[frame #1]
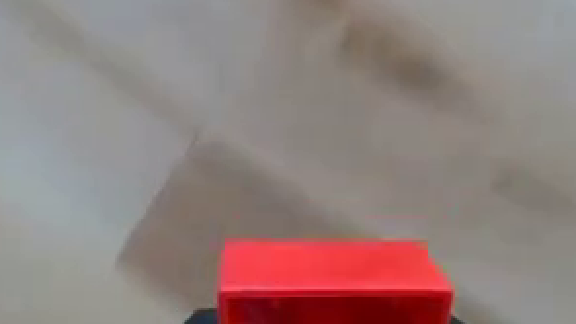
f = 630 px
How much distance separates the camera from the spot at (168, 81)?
6.2 inches.
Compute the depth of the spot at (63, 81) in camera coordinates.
6.3 inches.
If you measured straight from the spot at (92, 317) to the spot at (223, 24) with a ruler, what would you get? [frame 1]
3.2 inches.
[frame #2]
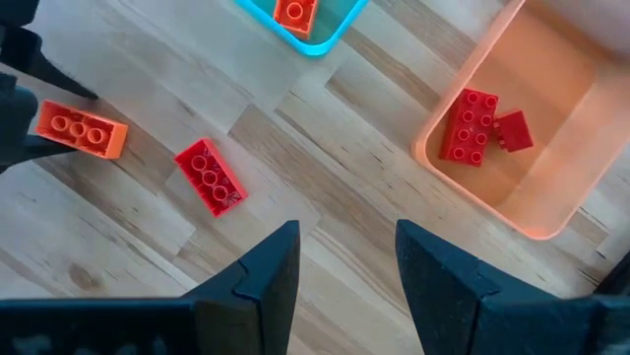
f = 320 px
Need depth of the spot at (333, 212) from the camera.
12.0 inches.
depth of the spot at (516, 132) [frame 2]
10.4 inches.
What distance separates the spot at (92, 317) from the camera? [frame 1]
6.4 inches.
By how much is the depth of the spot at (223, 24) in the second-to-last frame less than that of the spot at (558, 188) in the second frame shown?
4.7 inches.
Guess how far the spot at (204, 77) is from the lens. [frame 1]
6.2 inches.
